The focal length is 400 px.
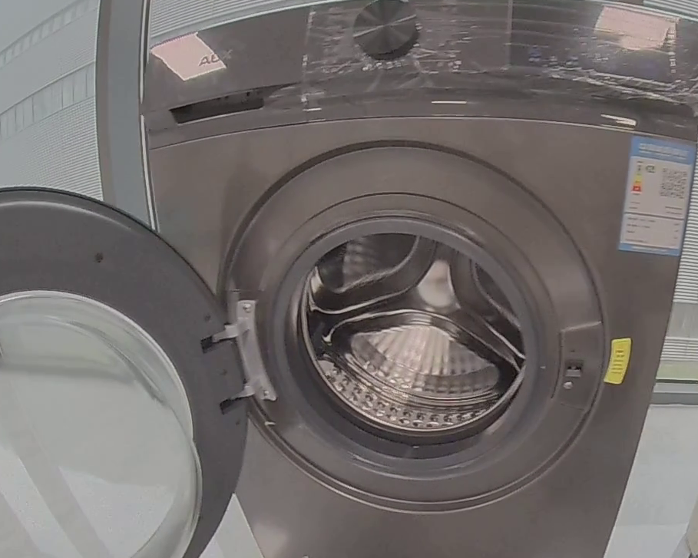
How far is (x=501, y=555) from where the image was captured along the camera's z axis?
45.7cm

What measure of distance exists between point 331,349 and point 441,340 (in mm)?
222

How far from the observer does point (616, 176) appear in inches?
12.24

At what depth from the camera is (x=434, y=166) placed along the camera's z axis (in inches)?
14.97

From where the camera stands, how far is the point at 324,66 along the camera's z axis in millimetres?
379

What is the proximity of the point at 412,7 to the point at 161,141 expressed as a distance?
1.010ft

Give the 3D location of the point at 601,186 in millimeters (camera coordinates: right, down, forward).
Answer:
(221, -95, 318)

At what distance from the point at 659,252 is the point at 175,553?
55.9cm

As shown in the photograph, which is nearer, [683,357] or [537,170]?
[537,170]

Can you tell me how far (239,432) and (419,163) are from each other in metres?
0.363

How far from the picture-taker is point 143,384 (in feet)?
1.232

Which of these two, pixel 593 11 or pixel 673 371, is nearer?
pixel 593 11

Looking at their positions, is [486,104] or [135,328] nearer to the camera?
[486,104]

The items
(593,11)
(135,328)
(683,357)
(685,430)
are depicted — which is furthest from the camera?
(683,357)

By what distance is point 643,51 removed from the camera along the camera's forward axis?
0.900 feet

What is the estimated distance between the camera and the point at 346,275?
75.9 centimetres

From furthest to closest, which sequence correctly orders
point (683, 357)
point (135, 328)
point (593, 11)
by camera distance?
point (683, 357) > point (135, 328) > point (593, 11)

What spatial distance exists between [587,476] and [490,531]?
0.164m

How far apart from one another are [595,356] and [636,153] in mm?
213

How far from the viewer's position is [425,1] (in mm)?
343

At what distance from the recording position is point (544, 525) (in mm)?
421

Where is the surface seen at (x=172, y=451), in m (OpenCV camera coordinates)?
(-0.191, 0.165, 0.394)

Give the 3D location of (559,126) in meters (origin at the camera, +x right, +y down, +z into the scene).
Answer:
(0.176, -0.146, 0.321)
